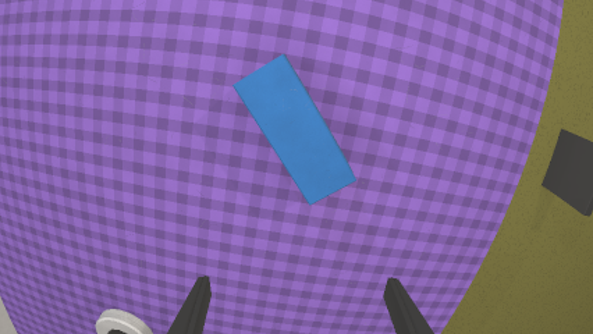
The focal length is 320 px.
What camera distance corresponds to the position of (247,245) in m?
0.331

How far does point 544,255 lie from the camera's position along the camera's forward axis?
1.514 m

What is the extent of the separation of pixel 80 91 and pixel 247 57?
175 millimetres

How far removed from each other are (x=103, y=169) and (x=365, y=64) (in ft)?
0.915

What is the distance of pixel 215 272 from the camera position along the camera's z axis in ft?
1.127

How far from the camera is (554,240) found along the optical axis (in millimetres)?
1478

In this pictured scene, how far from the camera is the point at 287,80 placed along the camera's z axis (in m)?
0.224

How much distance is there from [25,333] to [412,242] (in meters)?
0.699

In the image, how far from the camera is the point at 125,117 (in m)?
0.281

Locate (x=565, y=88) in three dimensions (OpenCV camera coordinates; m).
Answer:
(1.320, -0.389, 1.174)

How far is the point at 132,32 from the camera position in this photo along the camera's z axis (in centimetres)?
25.3

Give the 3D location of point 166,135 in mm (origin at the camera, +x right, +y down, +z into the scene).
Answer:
(-123, -30, 288)

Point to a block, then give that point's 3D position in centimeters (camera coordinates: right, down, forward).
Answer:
(295, 130), at (0.0, -2.7, 23.7)

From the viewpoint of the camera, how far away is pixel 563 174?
1.199m

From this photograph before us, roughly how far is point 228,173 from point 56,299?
1.206 ft
